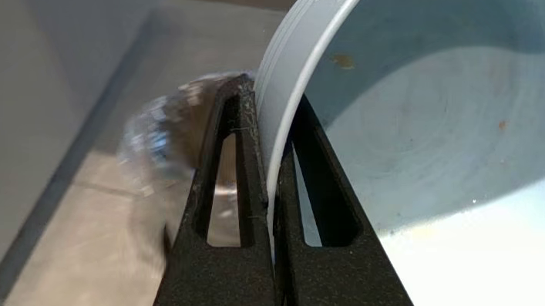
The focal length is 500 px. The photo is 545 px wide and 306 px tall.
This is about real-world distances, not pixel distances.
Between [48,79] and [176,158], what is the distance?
0.794 feet

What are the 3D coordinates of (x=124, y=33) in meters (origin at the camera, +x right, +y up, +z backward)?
(-0.286, 0.230, -0.938)

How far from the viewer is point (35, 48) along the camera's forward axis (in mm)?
659

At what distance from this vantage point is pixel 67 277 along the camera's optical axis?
2.575 ft

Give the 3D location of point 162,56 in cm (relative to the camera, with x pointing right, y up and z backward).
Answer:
(-24.6, 21.3, -109.3)

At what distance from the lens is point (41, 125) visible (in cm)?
72.0

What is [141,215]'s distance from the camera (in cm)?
86.6

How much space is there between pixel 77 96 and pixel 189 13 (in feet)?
1.529

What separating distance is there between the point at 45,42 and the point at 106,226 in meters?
0.331

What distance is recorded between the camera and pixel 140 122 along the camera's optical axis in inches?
25.25

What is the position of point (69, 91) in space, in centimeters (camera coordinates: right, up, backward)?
(-32.9, 9.9, -78.3)

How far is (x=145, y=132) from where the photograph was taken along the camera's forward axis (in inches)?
24.41

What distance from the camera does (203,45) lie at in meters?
1.126

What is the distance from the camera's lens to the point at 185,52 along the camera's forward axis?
1.104 m

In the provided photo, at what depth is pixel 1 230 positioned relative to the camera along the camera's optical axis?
2.222 feet
